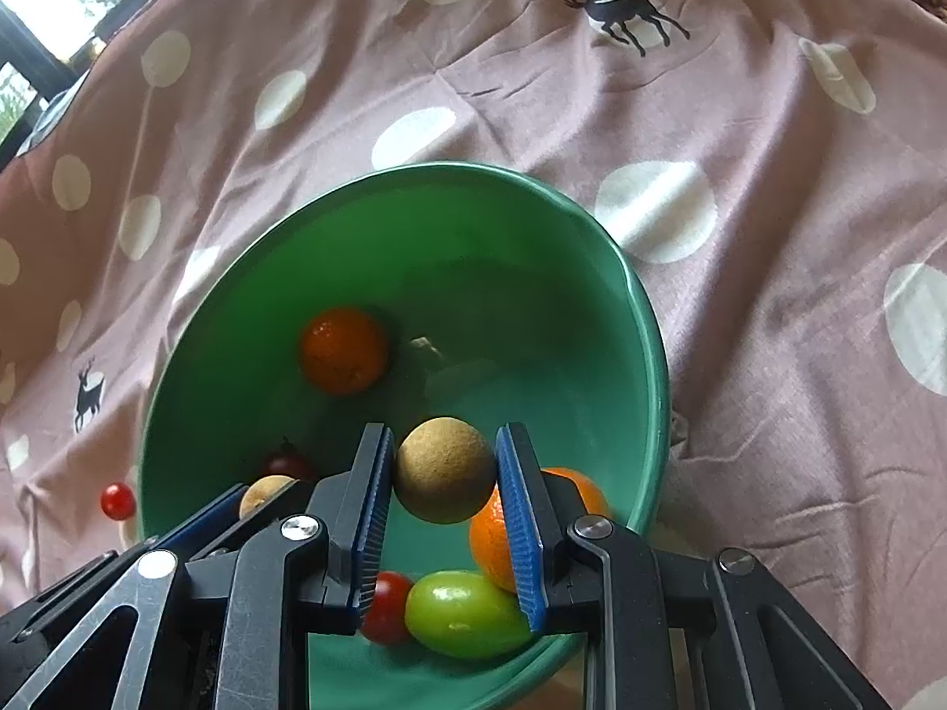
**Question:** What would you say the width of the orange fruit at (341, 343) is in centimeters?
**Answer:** 4.2cm.

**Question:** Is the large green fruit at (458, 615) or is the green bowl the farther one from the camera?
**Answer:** The green bowl.

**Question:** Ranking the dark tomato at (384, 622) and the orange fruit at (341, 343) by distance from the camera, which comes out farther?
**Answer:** The orange fruit.

